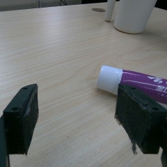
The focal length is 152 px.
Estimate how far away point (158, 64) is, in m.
0.247
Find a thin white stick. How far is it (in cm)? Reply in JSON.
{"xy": [110, 10], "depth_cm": 37.8}
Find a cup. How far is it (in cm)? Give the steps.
Location: (134, 15)
Edge pixels: (117, 10), (148, 18)
Apparent size = √((148 - 117)² + (18 - 10)²) = 32 px
Real size ≈ 6.8 cm
Depth = focal length · real size / apparent size = 152 · 6.8 / 32 = 32.3 cm
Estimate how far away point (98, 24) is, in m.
0.376
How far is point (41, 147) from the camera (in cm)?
12.7
